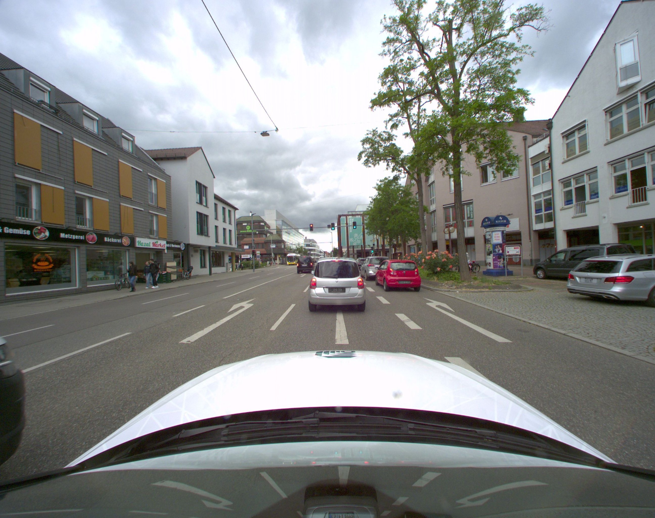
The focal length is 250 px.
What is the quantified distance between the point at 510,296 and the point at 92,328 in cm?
1269

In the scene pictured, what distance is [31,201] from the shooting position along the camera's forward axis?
1155cm

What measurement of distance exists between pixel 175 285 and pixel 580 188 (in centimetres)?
3099

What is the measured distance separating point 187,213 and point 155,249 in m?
5.92

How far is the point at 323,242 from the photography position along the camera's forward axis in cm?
6543

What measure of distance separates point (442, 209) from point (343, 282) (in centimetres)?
2660

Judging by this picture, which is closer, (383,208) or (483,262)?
(383,208)

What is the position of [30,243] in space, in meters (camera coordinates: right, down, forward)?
(-13.65, -0.63, 11.10)

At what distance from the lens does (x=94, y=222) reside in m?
14.1

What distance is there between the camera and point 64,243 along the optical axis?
1249cm

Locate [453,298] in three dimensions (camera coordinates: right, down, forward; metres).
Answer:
(4.58, 1.50, 9.25)

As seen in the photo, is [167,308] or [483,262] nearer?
[167,308]

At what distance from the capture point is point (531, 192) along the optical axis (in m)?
22.9

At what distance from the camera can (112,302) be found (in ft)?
34.6

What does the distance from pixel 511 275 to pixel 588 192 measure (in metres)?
7.92

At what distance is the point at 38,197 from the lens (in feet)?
38.1

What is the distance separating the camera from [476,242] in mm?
26419

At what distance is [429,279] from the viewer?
46.5 ft

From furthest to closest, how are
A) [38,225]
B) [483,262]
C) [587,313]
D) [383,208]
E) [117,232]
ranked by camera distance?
[483,262], [383,208], [117,232], [38,225], [587,313]

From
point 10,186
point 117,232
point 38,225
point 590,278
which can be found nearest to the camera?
point 590,278

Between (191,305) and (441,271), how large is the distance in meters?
12.9

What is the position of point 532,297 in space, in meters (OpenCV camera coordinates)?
(7.15, 1.39, 8.74)

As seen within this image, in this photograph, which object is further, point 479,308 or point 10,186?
point 10,186
